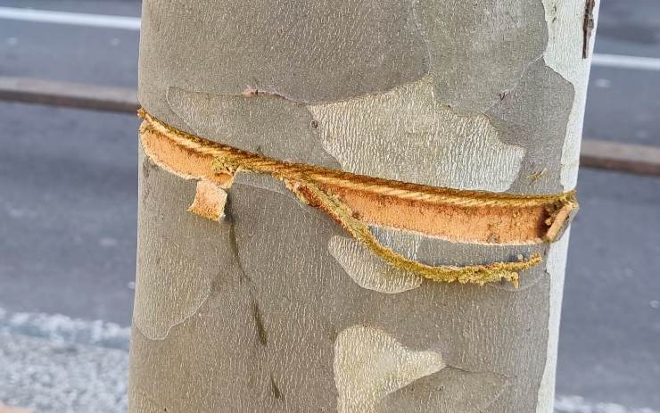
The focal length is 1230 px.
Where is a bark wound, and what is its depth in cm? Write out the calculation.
Pixel: (380, 205)
Opposite edges: (144, 148), (562, 223)
Size in the image = sqrt((562 - 144)^2 + (223 - 148)^2) = 425 px
Physical size: about 23.5 cm
Distance = focal length * physical size / size in the image = 1230 * 23.5 / 425 = 68.0 cm
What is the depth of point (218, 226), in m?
0.696
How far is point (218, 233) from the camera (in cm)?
69.8
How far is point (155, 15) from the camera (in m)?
0.705
